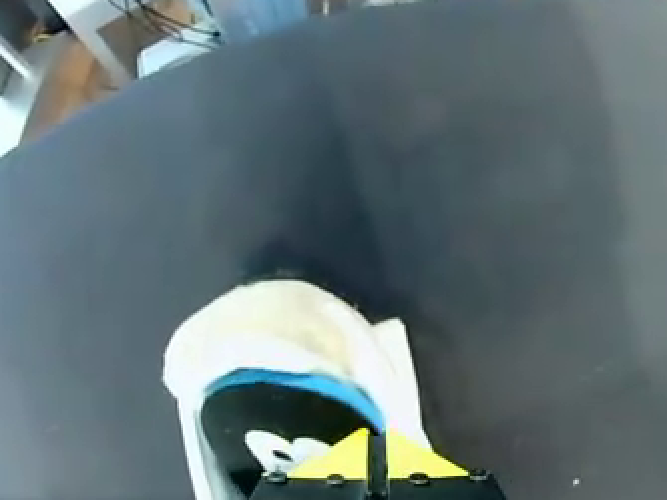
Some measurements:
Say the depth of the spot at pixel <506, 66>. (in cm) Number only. 25.1
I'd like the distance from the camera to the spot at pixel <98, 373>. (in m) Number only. 0.228
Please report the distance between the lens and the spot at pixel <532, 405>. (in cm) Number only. 18.9
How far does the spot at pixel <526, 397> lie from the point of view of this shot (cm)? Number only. 19.1
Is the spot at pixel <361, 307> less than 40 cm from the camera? yes
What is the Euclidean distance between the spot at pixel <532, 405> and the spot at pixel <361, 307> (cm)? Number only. 10.4
